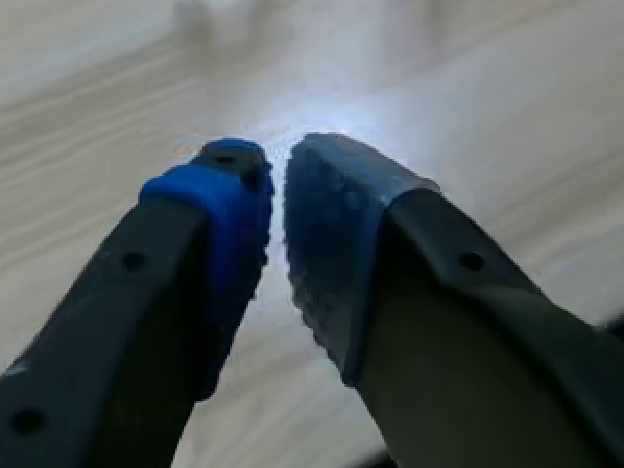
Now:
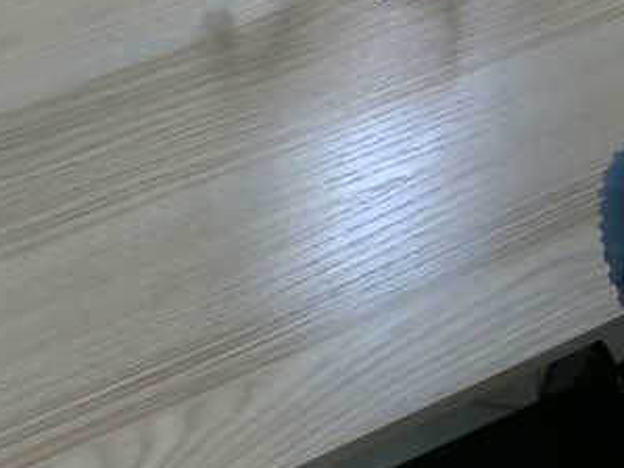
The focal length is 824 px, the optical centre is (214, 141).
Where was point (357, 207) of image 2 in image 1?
hidden
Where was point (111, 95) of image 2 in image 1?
[85, 94]
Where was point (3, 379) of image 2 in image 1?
out of view
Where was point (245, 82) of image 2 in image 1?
[226, 75]
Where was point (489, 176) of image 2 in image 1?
[487, 164]
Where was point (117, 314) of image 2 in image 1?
hidden
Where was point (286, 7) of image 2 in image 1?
out of view
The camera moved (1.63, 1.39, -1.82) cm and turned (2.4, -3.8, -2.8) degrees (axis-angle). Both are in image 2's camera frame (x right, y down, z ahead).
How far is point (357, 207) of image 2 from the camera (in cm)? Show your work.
Same point in image 1: hidden, so can't triangulate
Estimated depth ≈ 33.2 cm
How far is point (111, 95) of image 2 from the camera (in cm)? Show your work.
Same point in image 1: (85, 94)
Lens distortion: small
With the camera's turn undone = (85, 94) rotated by (-2.4, 3.8, 2.8) degrees = (142, 124)
Shift in x = 142 - 111 = 31 px
Pixels from centre = 142 - 214 = -72 px
Depth = (focal length × move right - pixels from centre × move ahead) / shift = (824 × 1.63 - (-72) × (-1.82)) / 31 = (1343.12 - 131.04) / 31 = 1212.08 / 31 = 39.1 cm
